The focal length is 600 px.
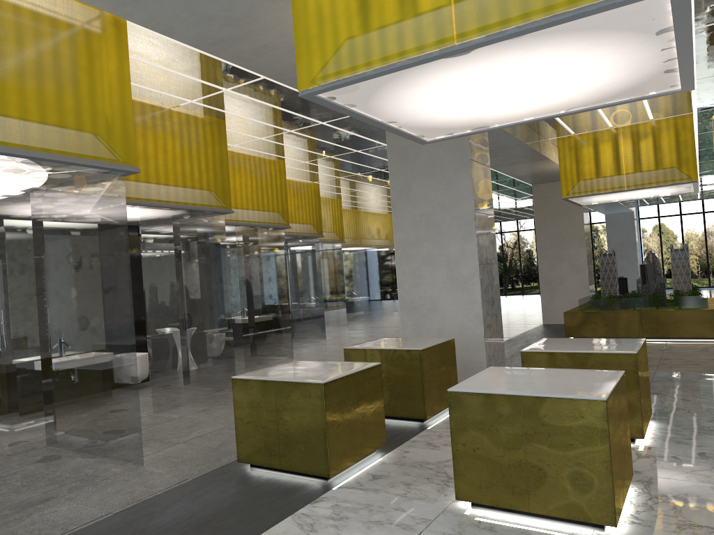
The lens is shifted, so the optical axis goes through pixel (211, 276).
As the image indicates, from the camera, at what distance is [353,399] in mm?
7084

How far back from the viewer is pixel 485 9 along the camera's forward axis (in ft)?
15.8

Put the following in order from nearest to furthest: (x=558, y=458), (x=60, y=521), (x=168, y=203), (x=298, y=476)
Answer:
1. (x=558, y=458)
2. (x=60, y=521)
3. (x=298, y=476)
4. (x=168, y=203)

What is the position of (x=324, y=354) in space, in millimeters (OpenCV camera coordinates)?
(3399, 2362, 18079)

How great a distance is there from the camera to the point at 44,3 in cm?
693

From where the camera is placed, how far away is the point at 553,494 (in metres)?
5.15

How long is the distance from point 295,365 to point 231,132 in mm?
7662

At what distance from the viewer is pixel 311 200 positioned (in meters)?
22.0

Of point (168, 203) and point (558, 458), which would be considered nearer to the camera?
point (558, 458)

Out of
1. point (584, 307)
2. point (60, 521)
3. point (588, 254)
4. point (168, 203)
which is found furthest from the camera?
point (588, 254)

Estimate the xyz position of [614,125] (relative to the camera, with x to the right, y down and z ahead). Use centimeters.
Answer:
(1081, -407, 1598)

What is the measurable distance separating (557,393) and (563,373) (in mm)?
1104

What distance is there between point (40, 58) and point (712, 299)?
71.2ft

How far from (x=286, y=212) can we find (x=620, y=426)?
12.8 meters

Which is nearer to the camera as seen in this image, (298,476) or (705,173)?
(298,476)

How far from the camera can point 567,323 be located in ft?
57.3

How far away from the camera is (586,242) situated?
2191 cm

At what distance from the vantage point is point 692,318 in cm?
1565

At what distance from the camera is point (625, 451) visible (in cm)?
567

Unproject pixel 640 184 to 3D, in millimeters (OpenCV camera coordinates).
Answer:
(11520, -2485, 16004)

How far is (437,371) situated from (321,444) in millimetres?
3590

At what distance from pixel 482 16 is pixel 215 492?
5321mm

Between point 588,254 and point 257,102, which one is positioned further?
point 588,254
